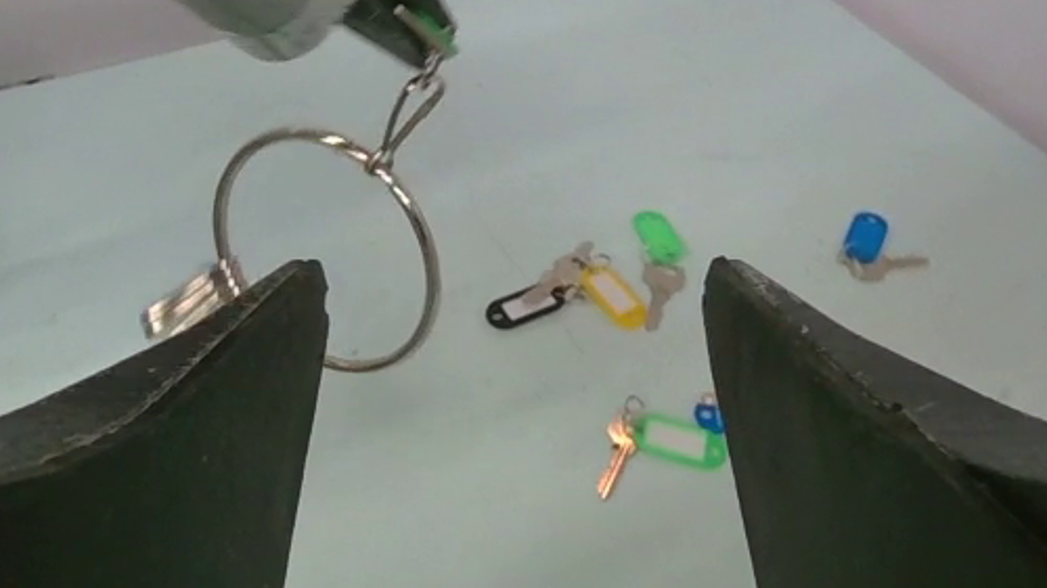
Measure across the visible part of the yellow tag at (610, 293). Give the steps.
Actual size ≈ 4.8 cm
Endpoints: (585, 268), (642, 324)
Apparent size = √((642 - 585)² + (324 - 268)²) = 80 px
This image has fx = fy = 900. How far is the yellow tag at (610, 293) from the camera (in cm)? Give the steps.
Distance = focal length · actual size / apparent size = 900 · 4.8 / 80 = 54.0 cm
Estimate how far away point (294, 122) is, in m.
0.651
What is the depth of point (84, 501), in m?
0.065
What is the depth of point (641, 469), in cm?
45.4
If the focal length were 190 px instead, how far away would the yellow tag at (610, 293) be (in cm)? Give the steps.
Distance = focal length · actual size / apparent size = 190 · 4.8 / 80 = 11.4 cm
